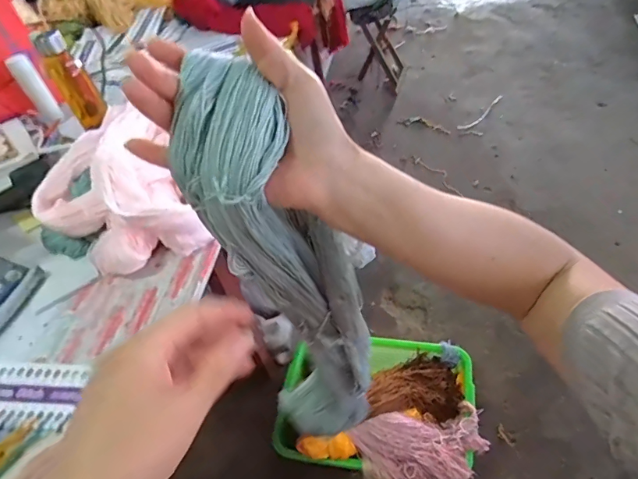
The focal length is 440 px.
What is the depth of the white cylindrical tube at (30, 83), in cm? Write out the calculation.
Endpoints: (13, 55), (57, 121)
True size ≈ 18.2 cm
Size in the image = √((57 - 13)² + (121 - 55)²) = 79 px
Depth = focal length × true size / size in the image = 440 × 18.2 / 79 = 101.4 cm
